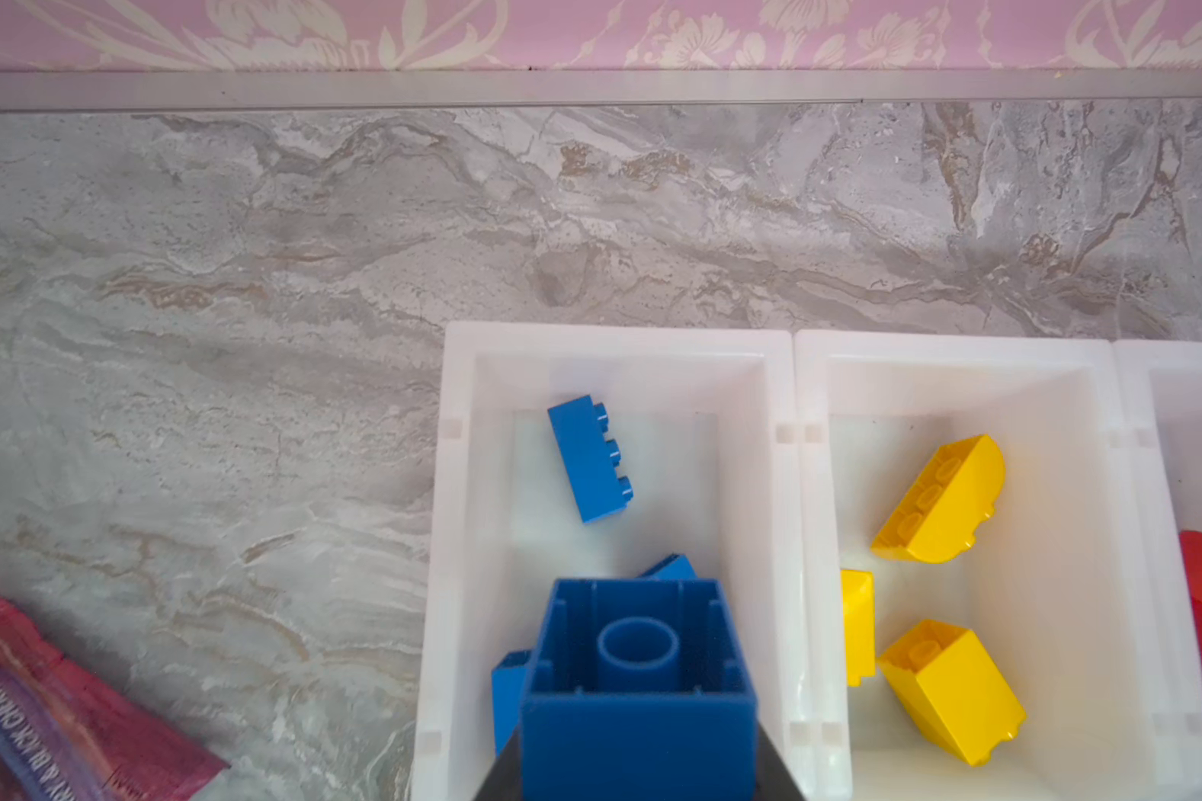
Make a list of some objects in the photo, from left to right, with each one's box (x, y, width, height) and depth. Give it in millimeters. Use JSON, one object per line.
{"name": "yellow toy brick", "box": [841, 569, 36, 118], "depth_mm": 211}
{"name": "yellow toy brick", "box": [871, 435, 134, 128], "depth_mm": 219}
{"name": "yellow toy brick", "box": [878, 620, 148, 146], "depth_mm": 208}

